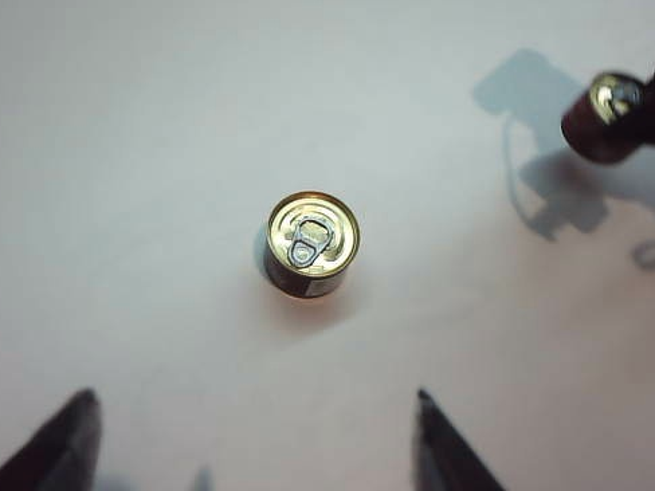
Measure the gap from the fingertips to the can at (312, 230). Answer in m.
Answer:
0.240 m
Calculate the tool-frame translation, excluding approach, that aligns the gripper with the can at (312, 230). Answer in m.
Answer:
right by 0.006 m; down by 0.112 m
